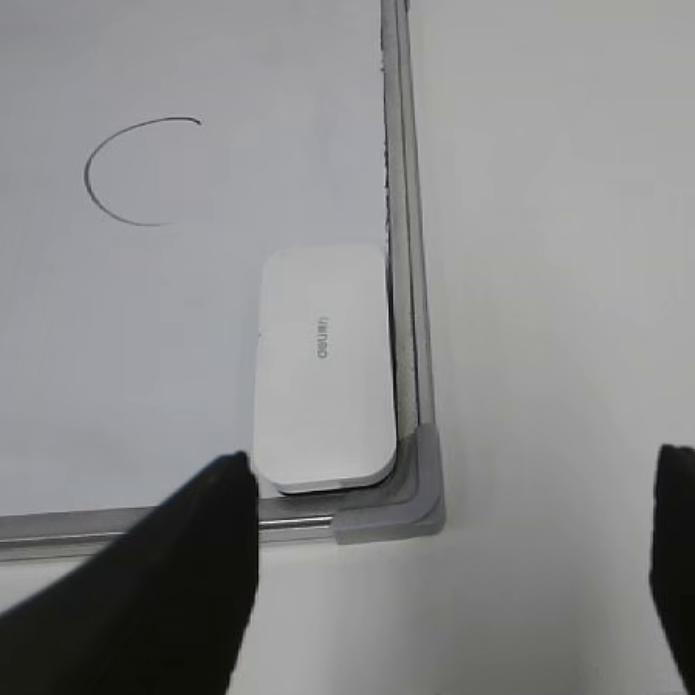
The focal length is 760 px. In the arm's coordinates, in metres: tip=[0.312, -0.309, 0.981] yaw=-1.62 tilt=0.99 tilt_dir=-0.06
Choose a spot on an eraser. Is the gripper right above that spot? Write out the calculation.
Eraser: pixel (325, 364)
Going straight down, the gripper lands at: (436, 691)
Offset right in the picture: about -0.049 m
Offset up in the picture: about 0.131 m
Picture right, in the arm's axes = (cos(yaw), sin(yaw)) = (cos(-1.62), sin(-1.62)) = (-0.049, -0.999)
Picture up, in the arm's axes = (-sin(yaw), cos(yaw)) = (0.999, -0.049)
Move = offset right * picture right + offset up * picture up = -0.049 * (-0.049, -0.999) + 0.131 * (0.999, -0.049) = (0.133, 0.043) m
New position = tip + move = (0.312, -0.309) + (0.133, 0.043) = (0.445, -0.266) m
Distance to move = sqrt(0.133^2 + 0.043^2) = 0.140 m
Lined up (within 0.02 m)? 0.140 >= 0.02, so no
